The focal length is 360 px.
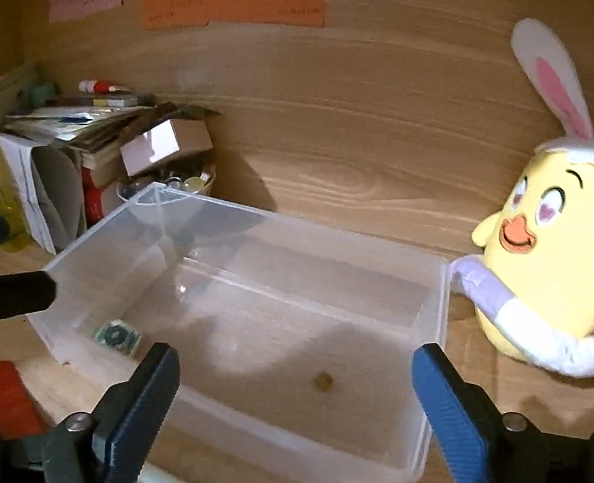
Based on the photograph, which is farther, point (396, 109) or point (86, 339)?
point (396, 109)

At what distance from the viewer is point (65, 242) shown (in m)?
0.334

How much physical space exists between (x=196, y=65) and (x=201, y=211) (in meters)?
0.171

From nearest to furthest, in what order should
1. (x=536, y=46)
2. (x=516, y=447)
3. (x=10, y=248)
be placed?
1. (x=516, y=447)
2. (x=536, y=46)
3. (x=10, y=248)

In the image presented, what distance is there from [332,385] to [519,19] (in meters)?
0.336

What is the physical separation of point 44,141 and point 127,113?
0.092 meters

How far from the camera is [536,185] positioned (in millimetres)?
215

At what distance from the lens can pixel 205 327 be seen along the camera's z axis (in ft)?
0.898

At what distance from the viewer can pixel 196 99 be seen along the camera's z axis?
0.363m

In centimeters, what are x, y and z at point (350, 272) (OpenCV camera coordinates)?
(4.1, 2.4, 27.4)

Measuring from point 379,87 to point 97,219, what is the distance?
0.323 m

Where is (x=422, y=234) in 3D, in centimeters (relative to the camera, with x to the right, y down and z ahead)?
(13.4, -0.8, 36.8)

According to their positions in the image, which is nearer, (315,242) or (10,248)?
(315,242)

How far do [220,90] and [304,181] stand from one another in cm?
13.3

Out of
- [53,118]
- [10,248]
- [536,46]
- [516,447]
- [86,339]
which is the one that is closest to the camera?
[516,447]

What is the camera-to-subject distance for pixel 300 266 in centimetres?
28.8

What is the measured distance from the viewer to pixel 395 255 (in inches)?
9.82

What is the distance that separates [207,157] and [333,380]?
0.278 meters

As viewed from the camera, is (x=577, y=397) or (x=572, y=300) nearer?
(x=572, y=300)

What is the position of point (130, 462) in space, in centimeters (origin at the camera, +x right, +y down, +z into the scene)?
(-3.9, 5.1, 6.5)

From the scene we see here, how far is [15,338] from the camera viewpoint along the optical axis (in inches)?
9.47

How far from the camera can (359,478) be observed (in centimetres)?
14.0

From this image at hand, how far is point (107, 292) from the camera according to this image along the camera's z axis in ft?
0.867
